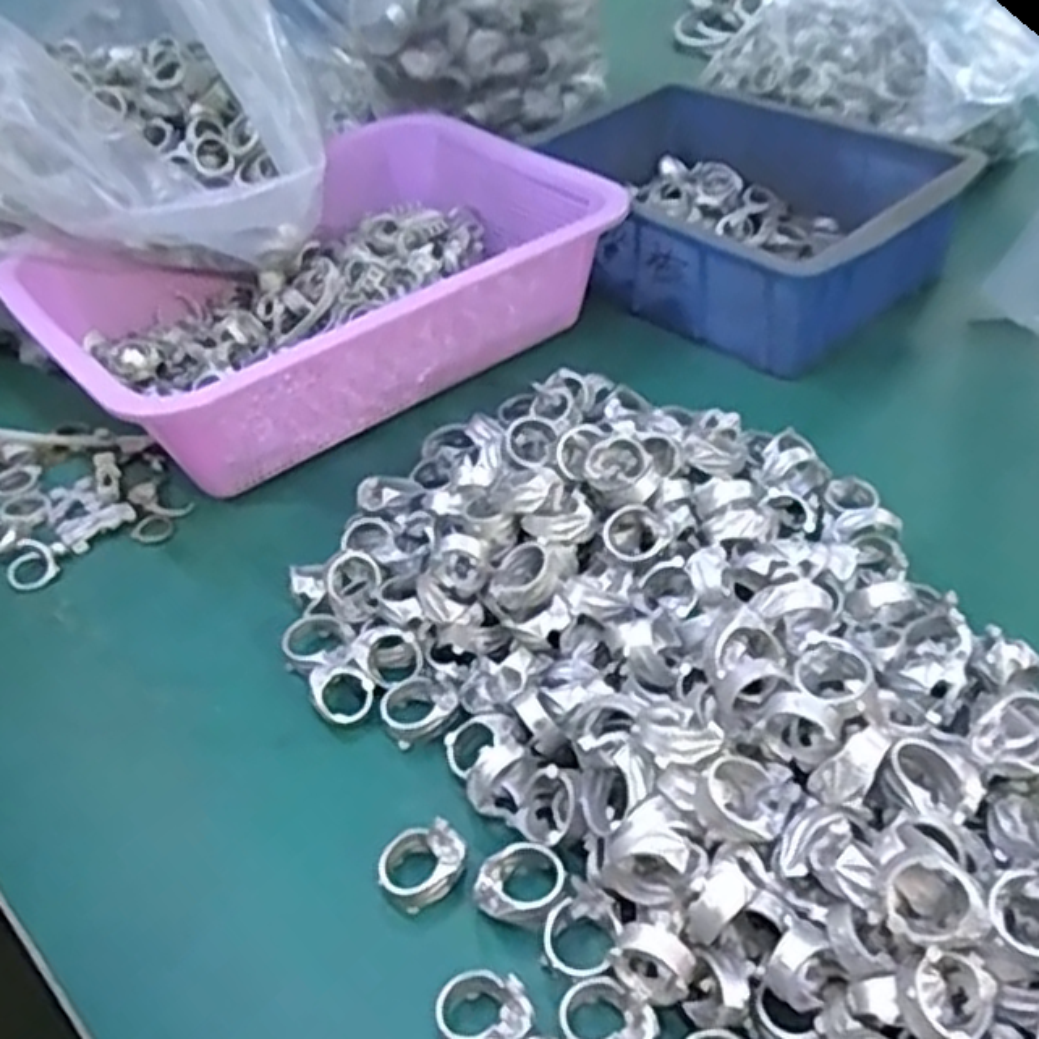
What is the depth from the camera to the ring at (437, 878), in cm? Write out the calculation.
Edges: (456, 830), (387, 899)
Real span parallel to the image plane ≈ 3.3 cm
Apparent span = √((456 − 387)² + (899 − 830)²) = 98 px
Focal length ≈ 1030 px
Depth = focal length × real span / apparent span = 1030 × 3.3 / 98 = 34.7 cm
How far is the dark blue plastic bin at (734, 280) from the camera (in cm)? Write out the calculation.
Edges: (537, 146), (948, 246)
Real span parallel to the image plane ≈ 26.1 cm
Apparent span = √((948 − 537)² + (246 − 146)²) = 423 px
Depth = focal length × real span / apparent span = 1030 × 26.1 / 423 = 63.6 cm
